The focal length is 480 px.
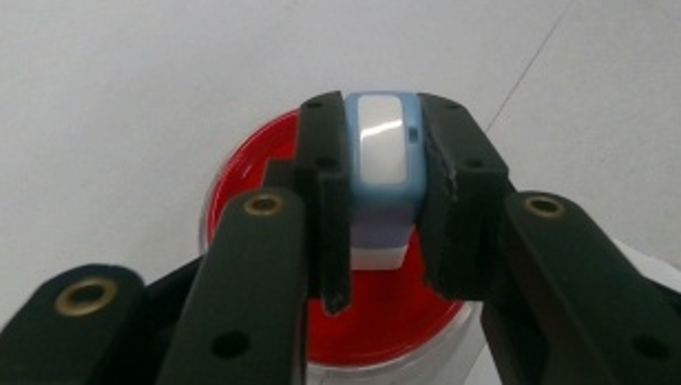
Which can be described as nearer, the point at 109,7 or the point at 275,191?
the point at 275,191

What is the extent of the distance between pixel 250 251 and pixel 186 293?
16mm

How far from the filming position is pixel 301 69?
16.8 centimetres

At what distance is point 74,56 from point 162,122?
0.145 ft

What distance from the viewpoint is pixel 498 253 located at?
3.22 inches

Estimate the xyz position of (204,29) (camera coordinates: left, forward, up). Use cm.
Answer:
(5.0, 17.4, 6.0)

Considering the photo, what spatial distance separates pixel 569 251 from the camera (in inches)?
2.67

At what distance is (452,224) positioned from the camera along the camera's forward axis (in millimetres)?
85

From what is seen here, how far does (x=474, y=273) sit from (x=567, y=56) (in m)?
0.121

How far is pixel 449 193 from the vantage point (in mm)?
84

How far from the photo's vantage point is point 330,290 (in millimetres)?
90

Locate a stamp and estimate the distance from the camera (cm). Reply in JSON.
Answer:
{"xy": [385, 151], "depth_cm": 9.9}

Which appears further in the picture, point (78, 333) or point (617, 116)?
point (617, 116)

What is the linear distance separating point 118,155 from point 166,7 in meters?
0.063

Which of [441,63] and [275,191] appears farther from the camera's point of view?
[441,63]

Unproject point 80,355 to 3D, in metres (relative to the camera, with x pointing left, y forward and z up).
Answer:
(0.029, 0.053, -0.018)

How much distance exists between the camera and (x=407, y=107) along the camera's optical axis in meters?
0.104

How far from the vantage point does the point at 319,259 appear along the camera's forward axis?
8.8cm
